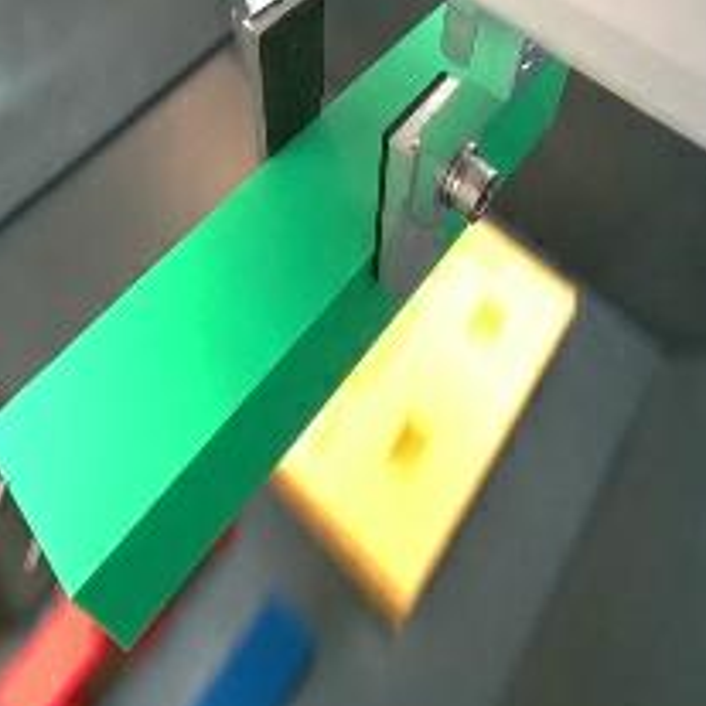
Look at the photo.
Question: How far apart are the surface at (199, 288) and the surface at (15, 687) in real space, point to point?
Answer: roughly 27.3cm

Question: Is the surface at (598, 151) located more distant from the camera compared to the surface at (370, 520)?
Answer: Yes.

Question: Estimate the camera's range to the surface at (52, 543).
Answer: The camera is 9.8cm from the surface at (52, 543).

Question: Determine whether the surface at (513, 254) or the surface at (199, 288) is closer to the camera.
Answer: That would be the surface at (199, 288).

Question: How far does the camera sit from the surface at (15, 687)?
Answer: Depth: 29.1cm.

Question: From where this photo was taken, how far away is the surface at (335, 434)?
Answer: About 37.8cm from the camera.

